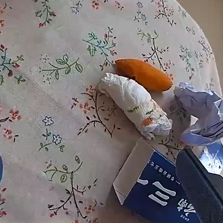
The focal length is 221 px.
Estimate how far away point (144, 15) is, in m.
0.29
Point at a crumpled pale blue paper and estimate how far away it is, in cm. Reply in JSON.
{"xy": [204, 116], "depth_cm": 22.0}
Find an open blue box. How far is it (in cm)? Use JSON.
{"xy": [160, 195], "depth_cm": 17.3}
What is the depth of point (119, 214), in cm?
19.7
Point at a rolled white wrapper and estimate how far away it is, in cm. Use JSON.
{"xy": [135, 106], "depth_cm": 20.7}
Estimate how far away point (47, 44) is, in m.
0.21
